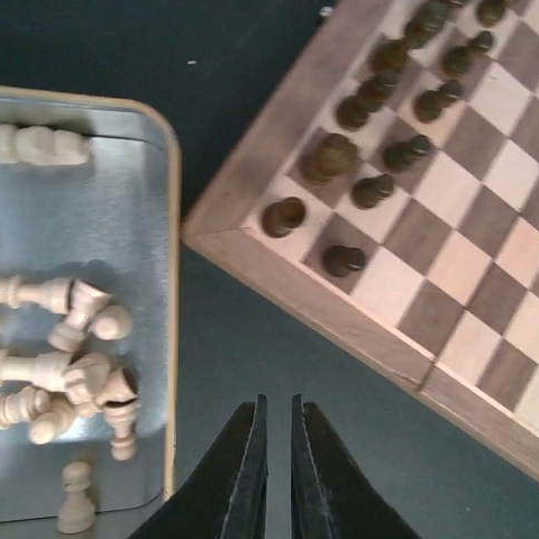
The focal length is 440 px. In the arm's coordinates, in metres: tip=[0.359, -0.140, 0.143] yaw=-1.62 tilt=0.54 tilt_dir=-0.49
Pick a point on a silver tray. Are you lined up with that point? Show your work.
Silver tray: pixel (98, 224)
Going straight down, the gripper lands at: (215, 346)
Offset right in the image: about -0.057 m
Offset up in the image: about 0.060 m
Image right, in the arm's axes = (cos(yaw), sin(yaw)) = (cos(-1.62), sin(-1.62)) = (-0.049, -0.999)
Image up, in the arm's axes = (-sin(yaw), cos(yaw)) = (0.999, -0.049)
Move = offset right * image right + offset up * image up = -0.057 * (-0.049, -0.999) + 0.060 * (0.999, -0.049) = (0.063, 0.054) m
Goal = tip + move = (0.359, -0.140) + (0.063, 0.054) = (0.422, -0.086) m
Length of the move = sqrt(0.063^2 + 0.054^2) = 0.083 m
Lined up (within 0.02 m)? 0.083 >= 0.02, so no
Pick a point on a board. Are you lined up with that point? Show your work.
Board: pixel (490, 302)
Going straight down, the gripper lands at: (215, 346)
Offset right in the image: about 0.144 m
Offset up in the image: about 0.023 m
Image right, in the arm's axes = (cos(yaw), sin(yaw)) = (cos(-1.62), sin(-1.62)) = (-0.049, -0.999)
Image up, in the arm's axes = (-sin(yaw), cos(yaw)) = (0.999, -0.049)
Move = offset right * image right + offset up * image up = 0.144 * (-0.049, -0.999) + 0.023 * (0.999, -0.049) = (0.016, -0.145) m
Goal = tip + move = (0.359, -0.140) + (0.016, -0.145) = (0.375, -0.285) m
Length of the move = sqrt(0.016^2 + (-0.145)^2) = 0.146 m
Lined up (within 0.02 m)? 0.146 >= 0.02, so no
